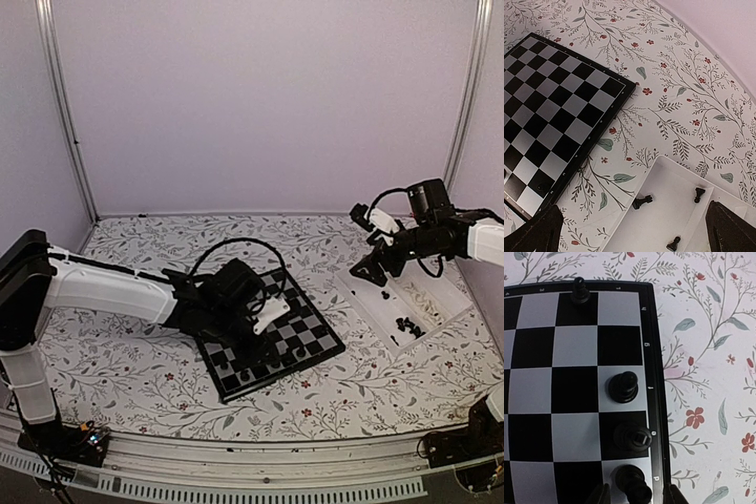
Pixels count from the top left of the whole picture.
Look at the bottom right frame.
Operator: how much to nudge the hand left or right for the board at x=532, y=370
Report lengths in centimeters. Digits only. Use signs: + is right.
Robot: -7.2
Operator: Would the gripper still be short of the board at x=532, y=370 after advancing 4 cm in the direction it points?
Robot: yep
